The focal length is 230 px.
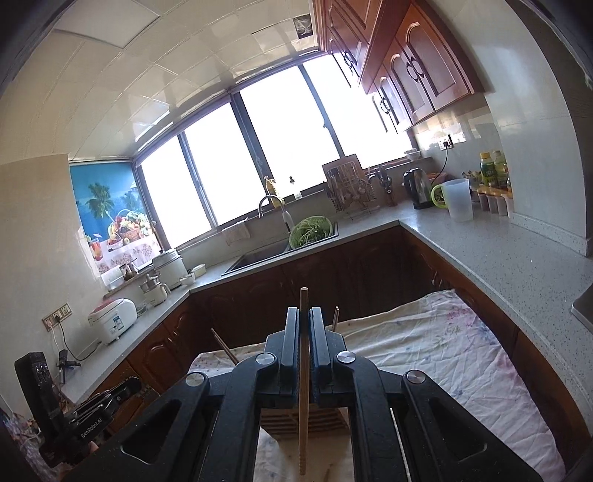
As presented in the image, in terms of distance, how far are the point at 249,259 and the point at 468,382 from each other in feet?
5.32

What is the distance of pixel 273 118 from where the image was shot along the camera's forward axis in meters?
1.72

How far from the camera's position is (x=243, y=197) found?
1974 mm

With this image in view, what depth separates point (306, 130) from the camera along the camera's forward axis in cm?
171.6

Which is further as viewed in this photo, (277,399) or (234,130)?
(234,130)

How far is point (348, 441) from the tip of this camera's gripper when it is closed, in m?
0.31

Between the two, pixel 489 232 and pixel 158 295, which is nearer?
pixel 489 232

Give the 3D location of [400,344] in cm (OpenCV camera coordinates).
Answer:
(21.1, 19.3, 43.0)

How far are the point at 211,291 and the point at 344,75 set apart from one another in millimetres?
1869

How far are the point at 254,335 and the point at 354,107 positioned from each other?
195.5 centimetres

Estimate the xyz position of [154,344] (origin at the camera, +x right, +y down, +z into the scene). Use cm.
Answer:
(-82.1, 50.2, 101.5)

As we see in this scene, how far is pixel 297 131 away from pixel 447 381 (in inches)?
75.94

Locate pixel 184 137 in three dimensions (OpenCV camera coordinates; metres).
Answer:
(-1.159, -1.161, 1.841)

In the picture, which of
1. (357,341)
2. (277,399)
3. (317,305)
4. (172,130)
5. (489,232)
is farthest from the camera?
(172,130)

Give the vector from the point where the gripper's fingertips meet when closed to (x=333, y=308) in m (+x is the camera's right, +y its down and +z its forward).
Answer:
(0.194, 0.288, 1.210)

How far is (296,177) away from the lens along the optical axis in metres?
1.81

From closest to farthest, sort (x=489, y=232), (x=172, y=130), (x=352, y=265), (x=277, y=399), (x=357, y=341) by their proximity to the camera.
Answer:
(x=277, y=399) < (x=357, y=341) < (x=489, y=232) < (x=352, y=265) < (x=172, y=130)

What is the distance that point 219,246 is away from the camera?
1.92 meters

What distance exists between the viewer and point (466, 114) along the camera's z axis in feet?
2.56

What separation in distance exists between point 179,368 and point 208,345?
1.095 ft

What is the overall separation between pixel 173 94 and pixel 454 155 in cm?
211.5

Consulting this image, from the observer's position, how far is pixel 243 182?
6.333 ft

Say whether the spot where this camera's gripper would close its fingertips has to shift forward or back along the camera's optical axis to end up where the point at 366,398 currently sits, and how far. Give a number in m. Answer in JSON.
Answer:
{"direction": "back", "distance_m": 0.075}

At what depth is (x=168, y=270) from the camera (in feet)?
5.33

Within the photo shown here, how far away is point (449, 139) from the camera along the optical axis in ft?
3.54

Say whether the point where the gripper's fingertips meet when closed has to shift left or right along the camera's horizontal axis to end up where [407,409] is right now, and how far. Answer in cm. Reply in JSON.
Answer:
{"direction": "right", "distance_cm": 3.1}
